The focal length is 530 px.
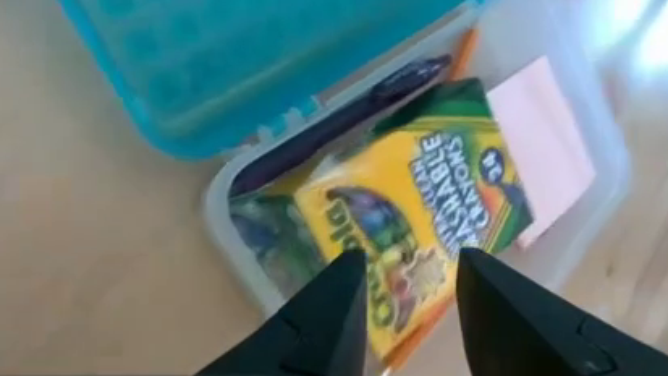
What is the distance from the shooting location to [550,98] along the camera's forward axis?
27.0 cm

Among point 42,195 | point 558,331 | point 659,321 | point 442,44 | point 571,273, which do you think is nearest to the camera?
point 558,331

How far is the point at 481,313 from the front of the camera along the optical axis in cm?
8.4

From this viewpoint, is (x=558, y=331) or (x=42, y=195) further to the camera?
(x=42, y=195)

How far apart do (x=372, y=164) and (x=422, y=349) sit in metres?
0.109

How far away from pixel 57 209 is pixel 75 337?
0.041 metres

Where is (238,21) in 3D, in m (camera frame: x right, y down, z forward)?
(-0.037, -0.064, 0.204)

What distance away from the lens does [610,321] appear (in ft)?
1.089

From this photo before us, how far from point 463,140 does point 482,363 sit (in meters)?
0.130

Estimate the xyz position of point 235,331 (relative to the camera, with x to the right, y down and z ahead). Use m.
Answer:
(-0.037, 0.054, 0.199)

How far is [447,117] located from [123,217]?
122mm

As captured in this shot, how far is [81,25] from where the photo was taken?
0.566 feet

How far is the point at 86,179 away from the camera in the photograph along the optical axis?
177mm

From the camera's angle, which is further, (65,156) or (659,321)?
(659,321)

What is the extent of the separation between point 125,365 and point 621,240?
31.4 centimetres

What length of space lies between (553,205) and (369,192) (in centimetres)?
12.9

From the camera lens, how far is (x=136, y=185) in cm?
18.5

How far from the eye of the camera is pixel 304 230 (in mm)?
173

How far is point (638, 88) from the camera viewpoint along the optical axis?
372 mm

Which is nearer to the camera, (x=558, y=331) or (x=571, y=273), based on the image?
(x=558, y=331)

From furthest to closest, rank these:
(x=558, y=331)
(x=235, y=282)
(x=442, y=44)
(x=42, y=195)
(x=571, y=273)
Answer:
(x=571, y=273) > (x=442, y=44) > (x=235, y=282) > (x=42, y=195) > (x=558, y=331)

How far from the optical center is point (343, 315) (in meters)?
0.075

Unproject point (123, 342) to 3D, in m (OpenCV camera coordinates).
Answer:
(-0.070, 0.052, 0.179)
